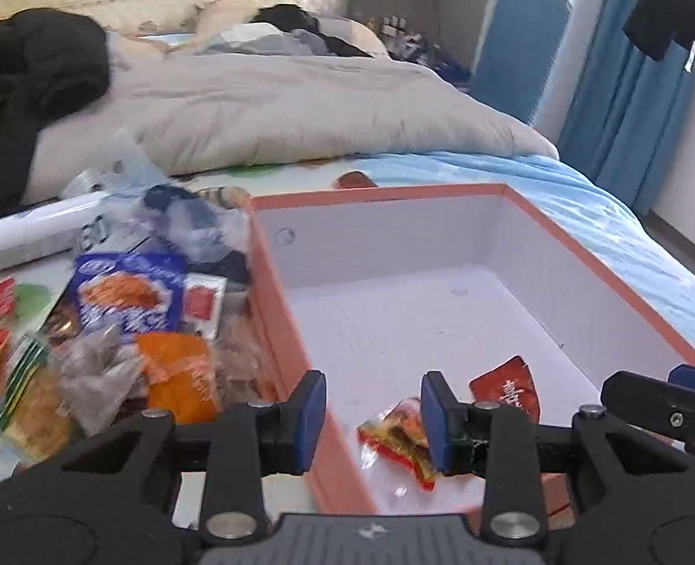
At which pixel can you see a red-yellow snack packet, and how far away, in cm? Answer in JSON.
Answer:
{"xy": [398, 438], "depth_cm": 36.7}

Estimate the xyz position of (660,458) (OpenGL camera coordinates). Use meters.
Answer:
(0.058, -0.033, -0.071)

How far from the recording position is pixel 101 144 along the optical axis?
1.945ft

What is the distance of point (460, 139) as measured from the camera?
844mm

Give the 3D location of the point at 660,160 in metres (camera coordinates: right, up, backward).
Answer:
(1.473, 0.573, -1.866)

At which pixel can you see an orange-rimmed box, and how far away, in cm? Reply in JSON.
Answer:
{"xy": [580, 252], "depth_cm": 43.7}

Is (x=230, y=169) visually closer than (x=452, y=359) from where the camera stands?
No

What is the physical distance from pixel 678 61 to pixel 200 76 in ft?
6.465

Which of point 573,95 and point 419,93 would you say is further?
point 573,95

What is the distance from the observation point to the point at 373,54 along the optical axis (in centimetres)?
147.2

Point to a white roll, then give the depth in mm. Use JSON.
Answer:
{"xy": [29, 240], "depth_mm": 466}

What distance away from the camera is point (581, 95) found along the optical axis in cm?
209.4

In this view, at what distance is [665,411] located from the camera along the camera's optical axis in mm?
139

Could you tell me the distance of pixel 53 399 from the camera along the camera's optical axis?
1.101 feet

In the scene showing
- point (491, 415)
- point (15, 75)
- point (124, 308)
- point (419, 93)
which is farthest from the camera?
point (419, 93)

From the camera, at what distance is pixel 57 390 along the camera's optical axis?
339 mm

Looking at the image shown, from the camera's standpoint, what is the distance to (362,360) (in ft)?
1.472

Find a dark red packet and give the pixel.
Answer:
(507, 391)

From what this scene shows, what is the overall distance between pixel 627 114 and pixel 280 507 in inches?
89.57

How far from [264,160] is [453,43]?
5.005 feet

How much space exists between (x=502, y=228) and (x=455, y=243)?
6.0 centimetres
